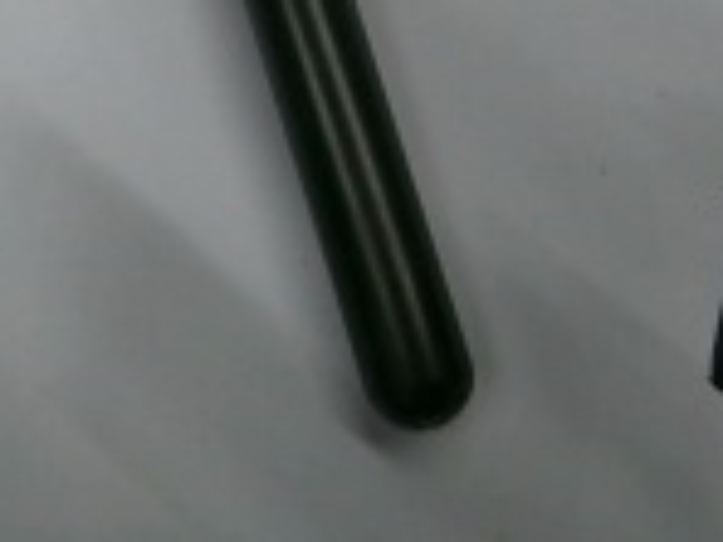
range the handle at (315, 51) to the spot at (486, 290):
3.4 centimeters.
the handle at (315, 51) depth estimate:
11.1 centimeters.
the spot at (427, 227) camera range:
11.5 centimeters.
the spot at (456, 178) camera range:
12.3 centimeters.
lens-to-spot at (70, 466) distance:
11.9 centimeters.
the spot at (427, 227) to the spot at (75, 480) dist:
4.8 centimeters.
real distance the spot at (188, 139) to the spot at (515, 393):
4.7 centimeters.
